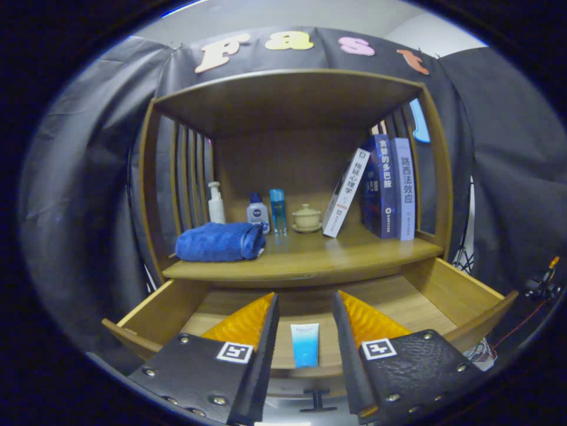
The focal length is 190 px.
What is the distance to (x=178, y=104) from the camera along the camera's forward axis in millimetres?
293

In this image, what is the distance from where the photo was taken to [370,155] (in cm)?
41.5

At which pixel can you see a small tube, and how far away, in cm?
[305,345], 21.8 cm

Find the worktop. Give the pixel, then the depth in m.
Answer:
(331, 257), 0.321 m

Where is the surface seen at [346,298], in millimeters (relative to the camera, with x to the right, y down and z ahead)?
(44, 70, 121)

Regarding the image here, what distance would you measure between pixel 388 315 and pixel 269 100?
1.804 ft

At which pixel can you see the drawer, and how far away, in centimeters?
(449, 290), 20.6 centimeters

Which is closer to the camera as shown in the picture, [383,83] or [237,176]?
[383,83]

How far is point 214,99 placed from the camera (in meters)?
0.32

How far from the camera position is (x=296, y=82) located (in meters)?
0.28

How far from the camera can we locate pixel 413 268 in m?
0.34

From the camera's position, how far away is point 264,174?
612mm

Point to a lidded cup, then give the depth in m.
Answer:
(306,218), 0.511 m

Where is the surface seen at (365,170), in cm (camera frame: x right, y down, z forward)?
(21.4, -13.3, 46.7)

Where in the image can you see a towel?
(219, 241)

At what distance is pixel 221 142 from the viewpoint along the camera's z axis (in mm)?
601

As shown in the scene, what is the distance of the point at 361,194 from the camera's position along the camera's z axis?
557 mm

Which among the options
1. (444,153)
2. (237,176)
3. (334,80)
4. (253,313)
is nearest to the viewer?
(253,313)

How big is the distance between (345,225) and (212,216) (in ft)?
1.29

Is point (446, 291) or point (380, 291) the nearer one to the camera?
point (446, 291)

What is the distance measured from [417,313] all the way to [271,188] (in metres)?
0.55

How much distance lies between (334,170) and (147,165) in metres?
0.53
